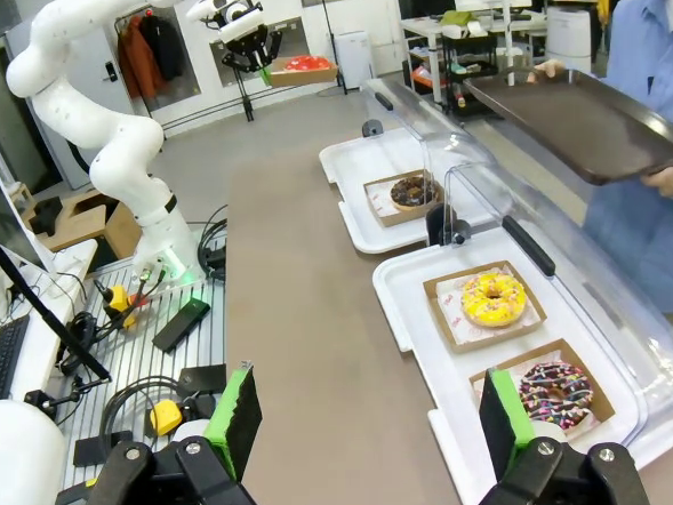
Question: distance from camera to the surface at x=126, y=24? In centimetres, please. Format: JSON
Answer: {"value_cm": 325.5}

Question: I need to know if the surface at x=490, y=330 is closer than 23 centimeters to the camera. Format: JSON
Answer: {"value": false}

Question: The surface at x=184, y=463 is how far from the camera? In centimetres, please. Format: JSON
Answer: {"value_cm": 8.7}

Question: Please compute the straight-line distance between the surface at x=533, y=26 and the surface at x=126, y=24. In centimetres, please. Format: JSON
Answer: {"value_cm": 370.0}

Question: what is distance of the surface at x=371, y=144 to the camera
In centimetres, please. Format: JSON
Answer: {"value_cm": 103.0}

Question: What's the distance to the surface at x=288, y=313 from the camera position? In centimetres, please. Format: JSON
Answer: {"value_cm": 66.5}

